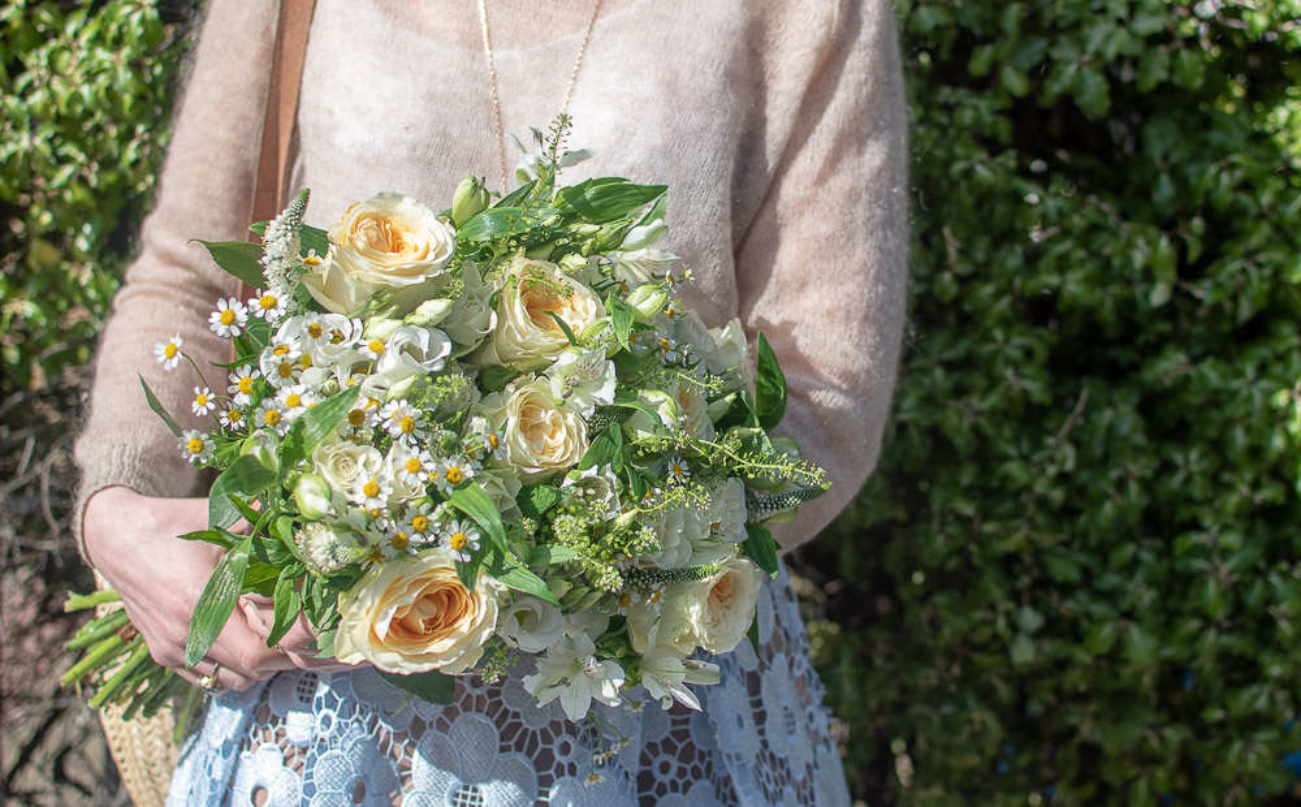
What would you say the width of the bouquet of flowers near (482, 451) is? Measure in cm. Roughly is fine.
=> 27 cm
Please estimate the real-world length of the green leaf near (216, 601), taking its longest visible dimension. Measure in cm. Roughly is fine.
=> 8 cm
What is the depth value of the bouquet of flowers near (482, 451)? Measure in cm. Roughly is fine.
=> 67 cm
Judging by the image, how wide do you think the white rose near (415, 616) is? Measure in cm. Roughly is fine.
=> 8 cm
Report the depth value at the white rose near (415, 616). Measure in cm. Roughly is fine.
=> 67 cm
